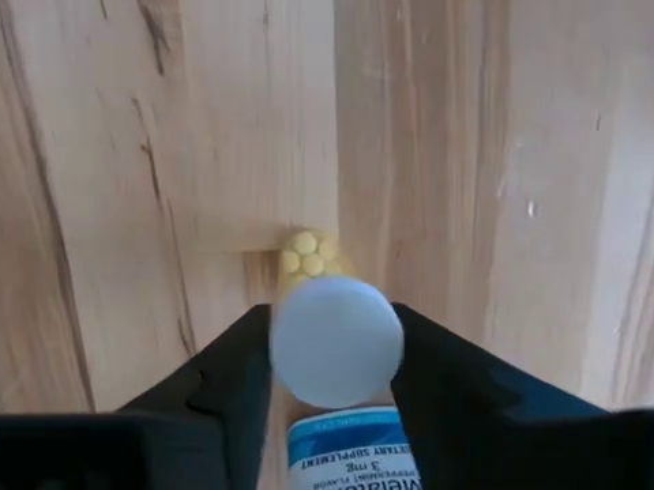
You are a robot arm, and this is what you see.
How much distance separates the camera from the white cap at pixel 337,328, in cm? Looks like 8.5 centimetres.
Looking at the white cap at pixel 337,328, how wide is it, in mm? That'd be about 25 millimetres.
